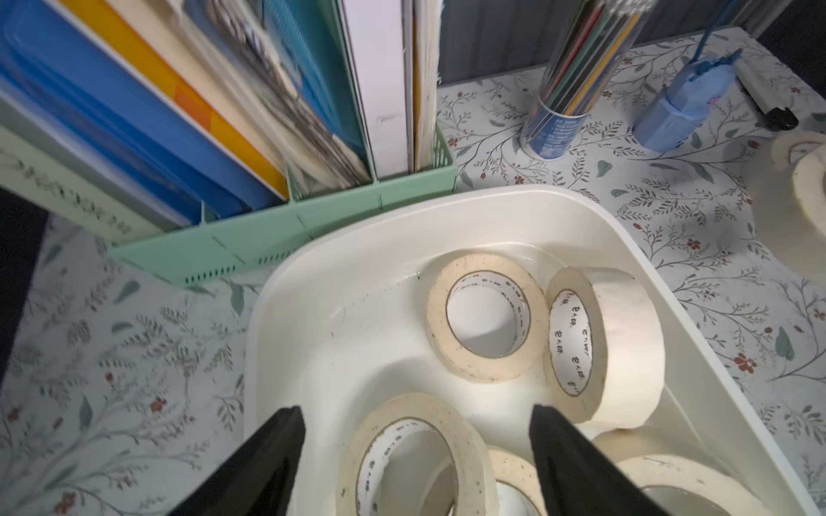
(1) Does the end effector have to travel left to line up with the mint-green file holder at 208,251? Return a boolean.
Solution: True
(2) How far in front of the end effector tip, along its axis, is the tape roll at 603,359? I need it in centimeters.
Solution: 8.0 centimeters or so.
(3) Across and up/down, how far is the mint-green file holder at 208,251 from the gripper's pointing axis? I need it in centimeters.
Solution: It's 20.4 centimeters to the left and 3.8 centimeters down.
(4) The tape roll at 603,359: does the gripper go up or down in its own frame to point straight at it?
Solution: In gripper coordinates, the vertical direction toward the tape roll at 603,359 is down.
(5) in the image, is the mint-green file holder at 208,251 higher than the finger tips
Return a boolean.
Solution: True.
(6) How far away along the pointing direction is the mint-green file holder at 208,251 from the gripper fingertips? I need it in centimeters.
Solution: The mint-green file holder at 208,251 is 19.8 centimeters ahead.
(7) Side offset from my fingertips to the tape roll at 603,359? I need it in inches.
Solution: Approximately 5.0 inches to the right.
